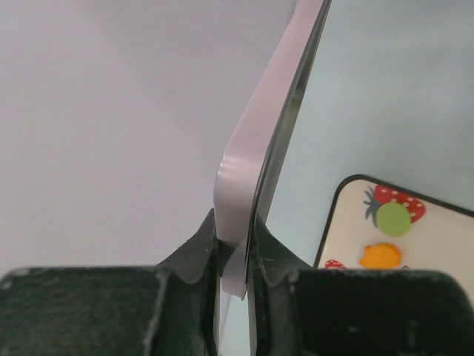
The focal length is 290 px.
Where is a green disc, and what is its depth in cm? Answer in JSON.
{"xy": [394, 219], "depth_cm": 37.2}
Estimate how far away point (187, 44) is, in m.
0.505
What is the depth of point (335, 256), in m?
0.454
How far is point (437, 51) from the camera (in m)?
0.350
